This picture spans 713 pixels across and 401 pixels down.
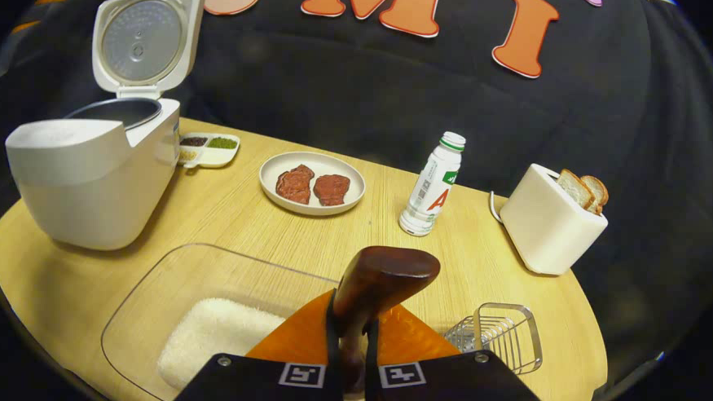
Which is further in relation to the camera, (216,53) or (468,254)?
(216,53)

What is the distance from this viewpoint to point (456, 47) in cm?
51.7

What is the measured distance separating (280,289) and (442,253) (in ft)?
0.885

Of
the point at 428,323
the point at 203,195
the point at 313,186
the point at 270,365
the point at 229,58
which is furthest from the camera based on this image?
the point at 229,58

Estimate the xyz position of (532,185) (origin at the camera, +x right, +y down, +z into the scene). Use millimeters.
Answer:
(363, -27, 452)

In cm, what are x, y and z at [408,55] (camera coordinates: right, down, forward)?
(13.5, -40.6, 55.4)

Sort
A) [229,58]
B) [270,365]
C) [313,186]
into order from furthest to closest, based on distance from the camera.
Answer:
[229,58] > [313,186] > [270,365]

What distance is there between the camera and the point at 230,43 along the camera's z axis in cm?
57.0

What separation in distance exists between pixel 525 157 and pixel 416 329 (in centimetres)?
78.1

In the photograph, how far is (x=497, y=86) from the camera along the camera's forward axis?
55.9 centimetres

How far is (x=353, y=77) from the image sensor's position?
614 millimetres

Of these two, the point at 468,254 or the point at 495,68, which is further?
the point at 495,68

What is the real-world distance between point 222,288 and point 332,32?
2.216ft

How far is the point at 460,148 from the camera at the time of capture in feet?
1.190

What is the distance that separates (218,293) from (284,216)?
198 mm

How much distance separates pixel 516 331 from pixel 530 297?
10.3 centimetres

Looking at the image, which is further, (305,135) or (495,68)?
(305,135)

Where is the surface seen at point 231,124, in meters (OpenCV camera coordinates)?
(-0.407, -0.276, 0.752)

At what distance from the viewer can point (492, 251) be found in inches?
17.54

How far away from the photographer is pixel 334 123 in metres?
0.705

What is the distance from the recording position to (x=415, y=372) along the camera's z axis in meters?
0.067

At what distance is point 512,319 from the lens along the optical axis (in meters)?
0.305

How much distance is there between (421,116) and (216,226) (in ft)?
1.880
